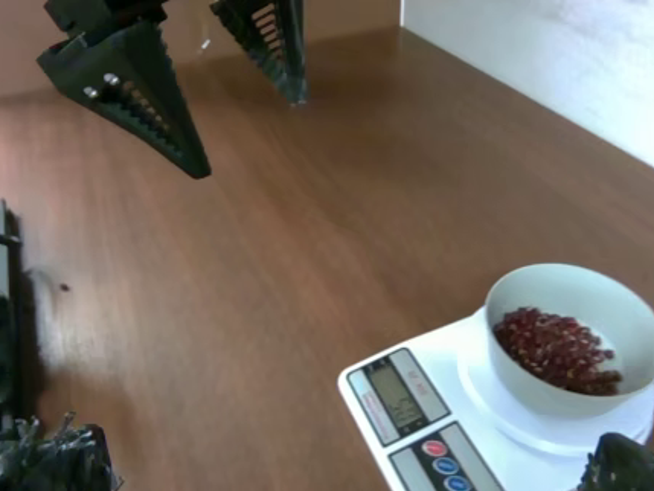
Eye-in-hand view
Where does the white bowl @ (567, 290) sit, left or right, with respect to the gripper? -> Right
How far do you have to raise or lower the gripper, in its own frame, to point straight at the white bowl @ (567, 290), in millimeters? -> 100 mm down
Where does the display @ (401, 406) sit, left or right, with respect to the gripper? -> Right
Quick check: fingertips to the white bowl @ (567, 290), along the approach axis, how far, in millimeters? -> 273 mm
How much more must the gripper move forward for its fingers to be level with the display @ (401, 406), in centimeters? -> 22.5 cm
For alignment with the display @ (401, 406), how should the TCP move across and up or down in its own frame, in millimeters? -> 33 mm right, 173 mm down
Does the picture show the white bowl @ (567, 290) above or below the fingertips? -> Above
